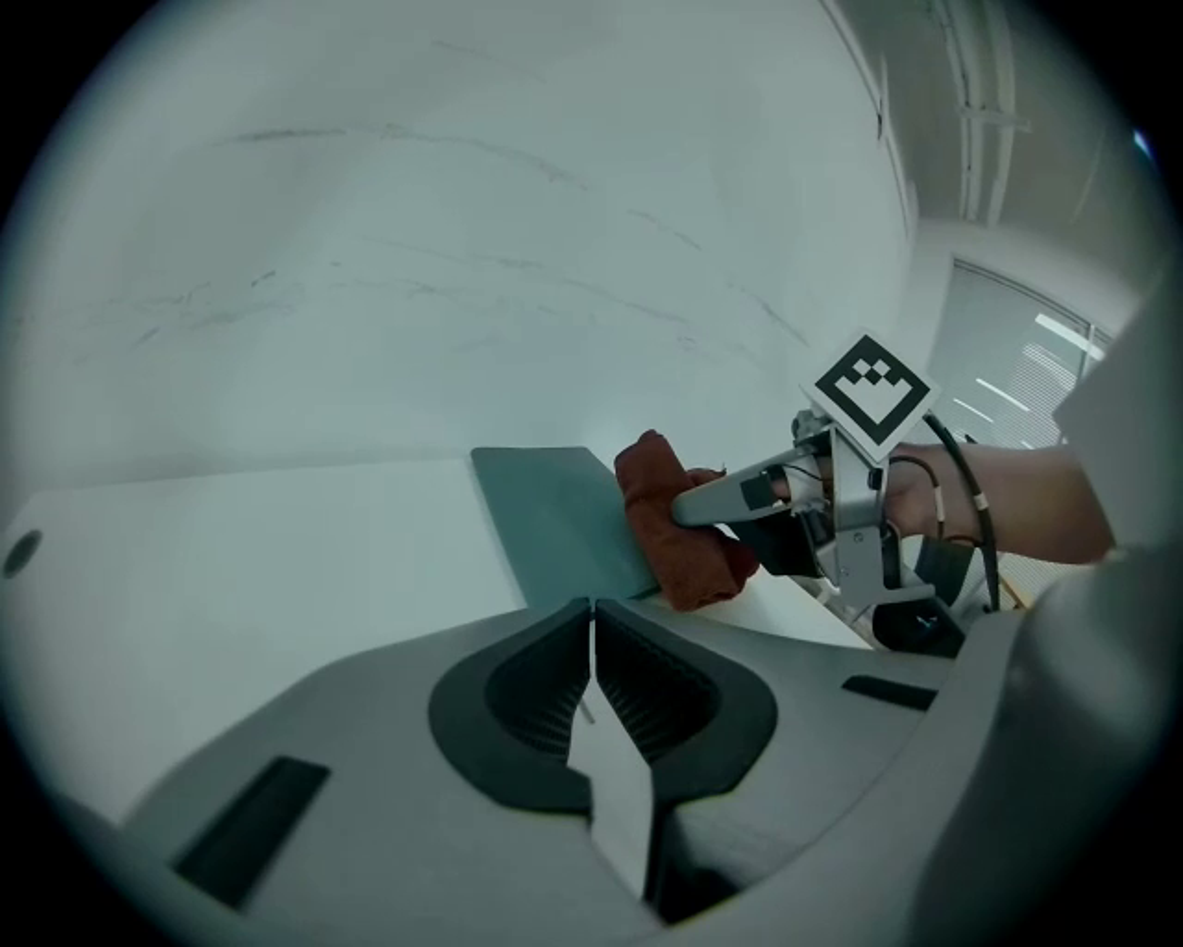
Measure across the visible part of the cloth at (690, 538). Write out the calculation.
Real size ~ 14.5 cm
Edges: (645, 431), (717, 602)
Size in the image = sqrt((717 - 645)**2 + (602 - 431)**2) = 186 px
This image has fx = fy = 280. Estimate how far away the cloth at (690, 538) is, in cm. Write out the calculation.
Distance from the camera = focal length * real size / size in the image = 280 * 14.5 / 186 = 21.8 cm
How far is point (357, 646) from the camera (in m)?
0.116
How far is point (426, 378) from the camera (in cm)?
24.5
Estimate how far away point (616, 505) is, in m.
0.284
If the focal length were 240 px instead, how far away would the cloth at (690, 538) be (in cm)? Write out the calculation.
Distance from the camera = focal length * real size / size in the image = 240 * 14.5 / 186 = 18.7 cm
